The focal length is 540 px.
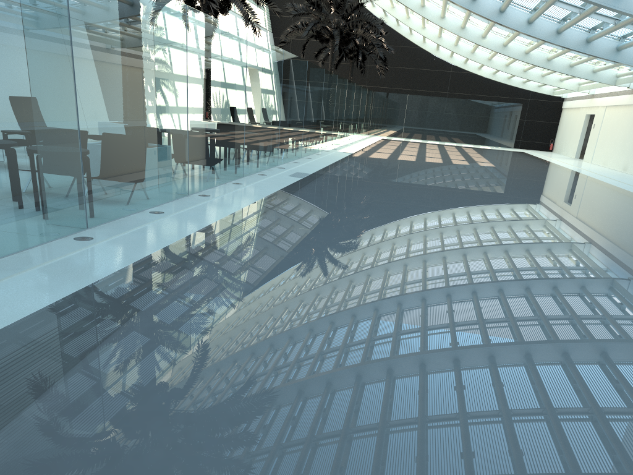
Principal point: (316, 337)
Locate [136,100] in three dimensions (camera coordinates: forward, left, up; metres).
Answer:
(6.70, 2.23, 2.95)

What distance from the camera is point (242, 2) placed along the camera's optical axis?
703 inches

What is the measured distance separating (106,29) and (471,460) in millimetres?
5948

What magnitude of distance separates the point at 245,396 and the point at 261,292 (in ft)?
6.00

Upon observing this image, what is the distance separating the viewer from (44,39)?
4.98 m

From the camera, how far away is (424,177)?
1450 centimetres

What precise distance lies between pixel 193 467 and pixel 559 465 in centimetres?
177

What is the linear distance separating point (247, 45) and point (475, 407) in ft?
31.5

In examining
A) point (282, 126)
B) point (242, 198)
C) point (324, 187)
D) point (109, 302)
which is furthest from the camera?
point (282, 126)

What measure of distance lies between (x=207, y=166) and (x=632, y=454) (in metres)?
8.14

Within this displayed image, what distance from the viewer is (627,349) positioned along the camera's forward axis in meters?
4.17

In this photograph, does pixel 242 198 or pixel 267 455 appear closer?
pixel 267 455

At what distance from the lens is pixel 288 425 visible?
2.79m

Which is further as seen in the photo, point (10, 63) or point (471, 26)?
point (471, 26)

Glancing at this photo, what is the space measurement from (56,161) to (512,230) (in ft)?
21.0

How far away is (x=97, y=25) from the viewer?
18.8 ft

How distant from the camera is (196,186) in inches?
351

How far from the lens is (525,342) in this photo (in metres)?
4.13

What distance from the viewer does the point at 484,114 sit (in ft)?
111

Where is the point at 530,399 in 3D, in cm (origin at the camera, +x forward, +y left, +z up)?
(327, -129, -38)

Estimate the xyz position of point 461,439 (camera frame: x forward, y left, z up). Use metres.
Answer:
(2.80, -0.75, -0.53)

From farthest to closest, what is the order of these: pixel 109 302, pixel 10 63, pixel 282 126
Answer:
pixel 282 126, pixel 10 63, pixel 109 302

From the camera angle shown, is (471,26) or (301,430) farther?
(471,26)
